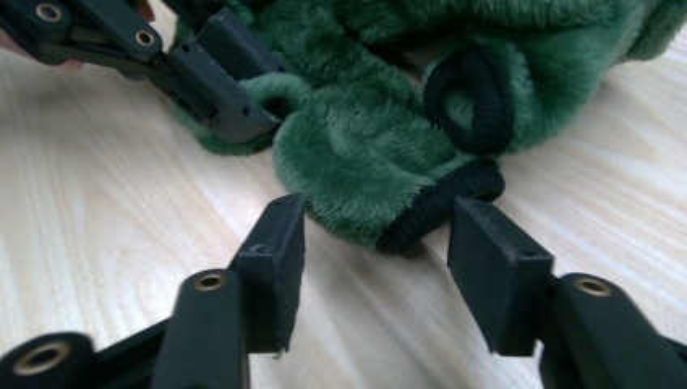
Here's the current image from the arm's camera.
**Question:** What's the distance to the spot at (420, 213) from the camera position? Report lengths in centimeters. Round it.
**Answer:** 10

**Question:** What's the distance to the spot at (284, 203) from the camera position? Report lengths in centimeters. Round it.
**Answer:** 9

**Question:** What's the distance to the spot at (428, 328) from the camera position? Report lengths in centimeters. Round it.
**Answer:** 11

**Question:** What's the distance to the spot at (438, 172) from the camera position? Report lengths in centimeters. Round it.
**Answer:** 11

**Question:** What's the distance to the spot at (83, 34) from the camera position? Report lengths in centimeters. Round it.
**Answer:** 11

**Question:** What's the distance to the spot at (284, 363) from the camera position? Report lengths in centimeters. Round it.
**Answer:** 11

